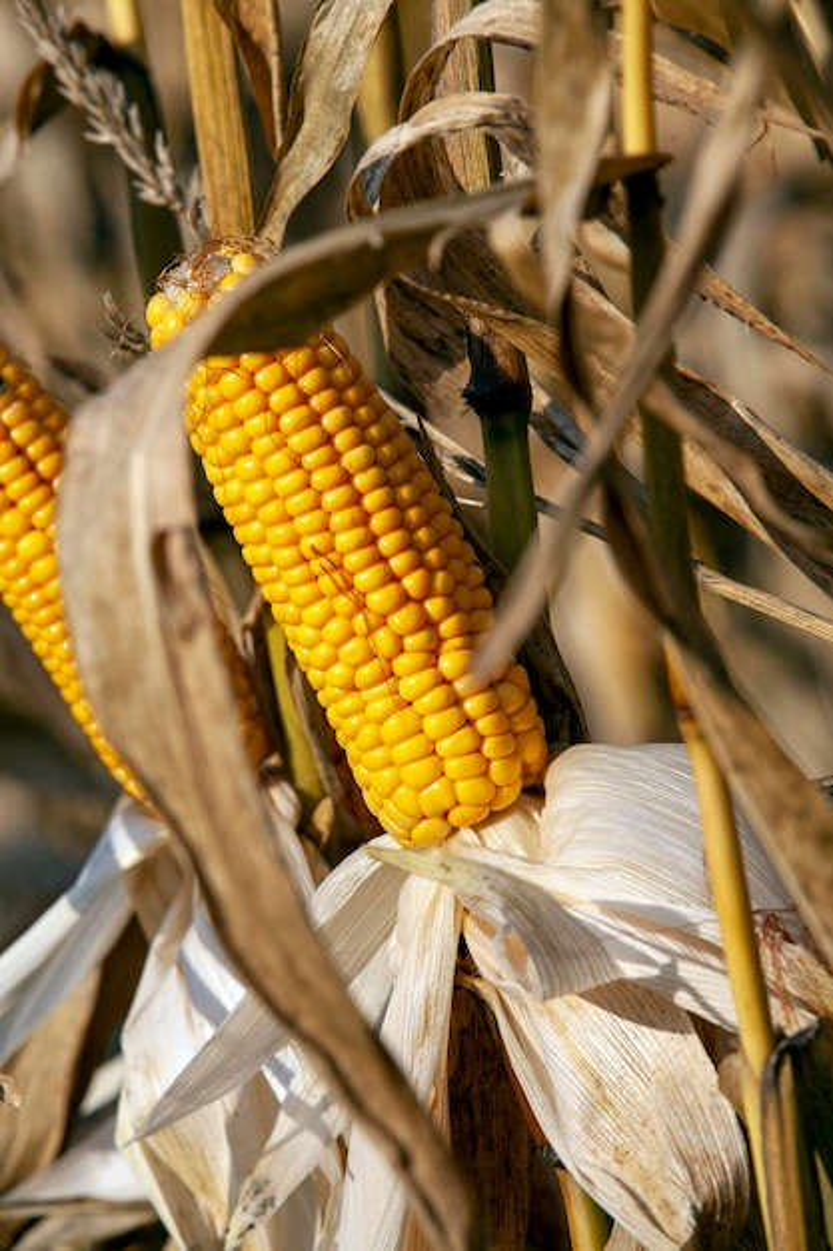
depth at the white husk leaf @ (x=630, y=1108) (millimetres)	566
